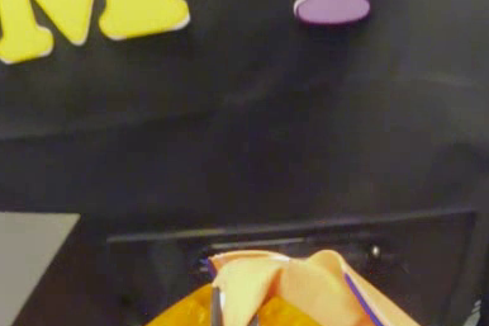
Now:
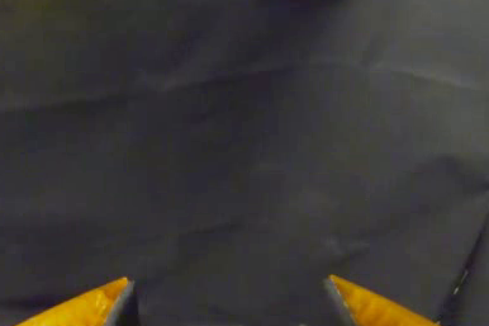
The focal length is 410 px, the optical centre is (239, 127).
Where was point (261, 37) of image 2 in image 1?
[310, 60]
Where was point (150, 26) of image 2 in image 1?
[231, 57]
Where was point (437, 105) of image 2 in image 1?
[448, 101]
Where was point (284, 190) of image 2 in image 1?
[340, 178]
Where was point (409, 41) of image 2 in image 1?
[418, 53]
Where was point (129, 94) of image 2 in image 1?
[219, 107]
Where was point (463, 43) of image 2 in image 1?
[459, 51]
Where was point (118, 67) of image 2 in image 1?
[210, 88]
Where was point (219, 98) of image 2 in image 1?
[284, 107]
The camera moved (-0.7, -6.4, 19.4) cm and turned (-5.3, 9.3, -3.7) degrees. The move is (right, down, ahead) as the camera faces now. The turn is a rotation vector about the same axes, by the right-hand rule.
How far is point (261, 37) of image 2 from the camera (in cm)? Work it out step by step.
Same point in image 1: (310, 60)
Lens distortion: too large to triangulate
Depth: about 49.1 cm
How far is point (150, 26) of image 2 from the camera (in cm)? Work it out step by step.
Same point in image 1: (231, 57)
Lens distortion: too large to triangulate
Depth: about 45.0 cm
